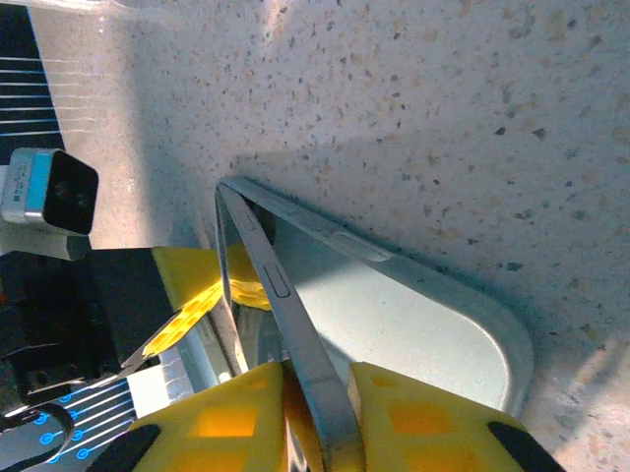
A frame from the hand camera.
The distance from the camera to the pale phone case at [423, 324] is 12 centimetres.
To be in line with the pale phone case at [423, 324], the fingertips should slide 3 centimetres to the right.
